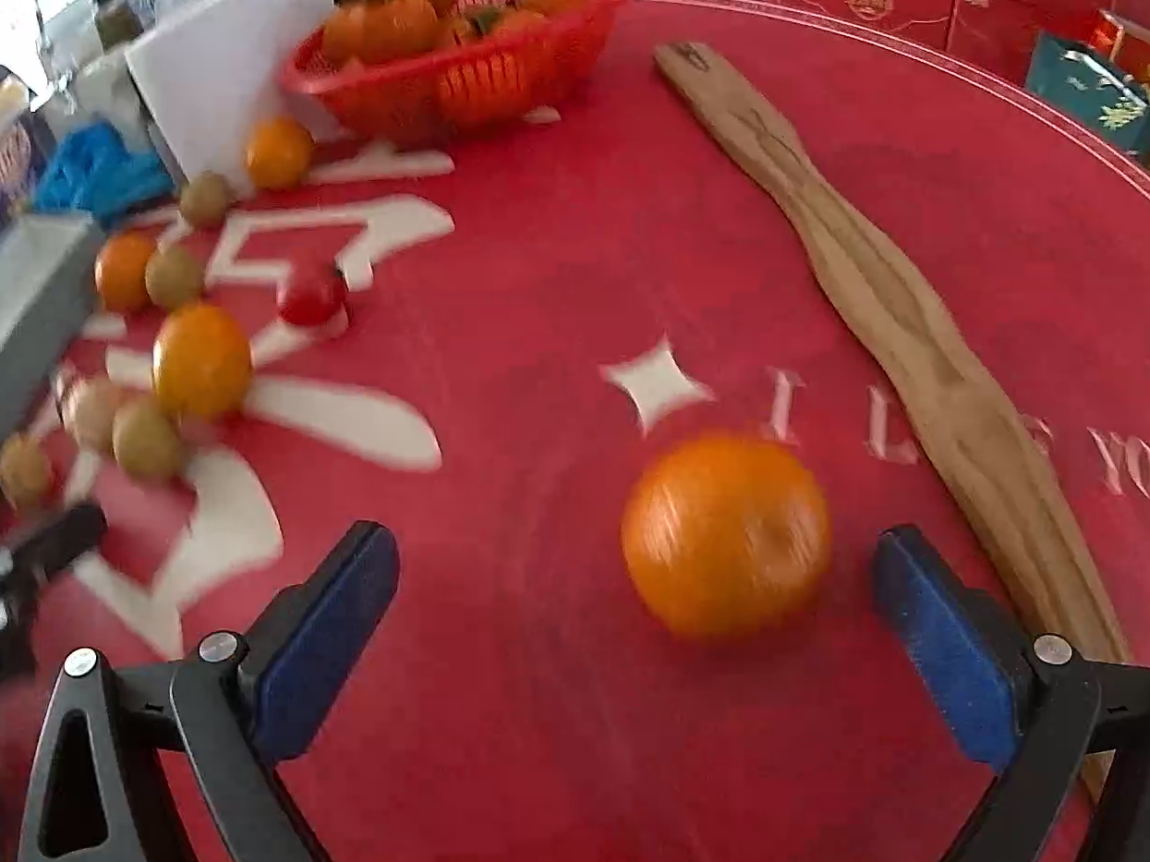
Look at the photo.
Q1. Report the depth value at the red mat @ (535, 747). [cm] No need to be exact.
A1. 9 centimetres

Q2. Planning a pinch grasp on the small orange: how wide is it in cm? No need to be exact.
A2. 4 centimetres

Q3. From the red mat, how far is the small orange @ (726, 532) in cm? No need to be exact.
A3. 6 centimetres

